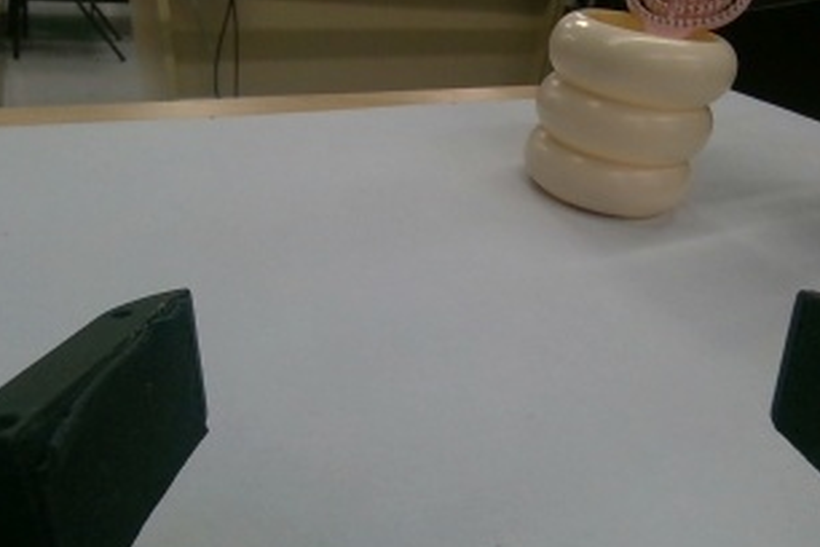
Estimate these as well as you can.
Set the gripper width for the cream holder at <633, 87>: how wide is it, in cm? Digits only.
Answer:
9.7
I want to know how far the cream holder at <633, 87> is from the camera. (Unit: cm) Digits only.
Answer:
30.0
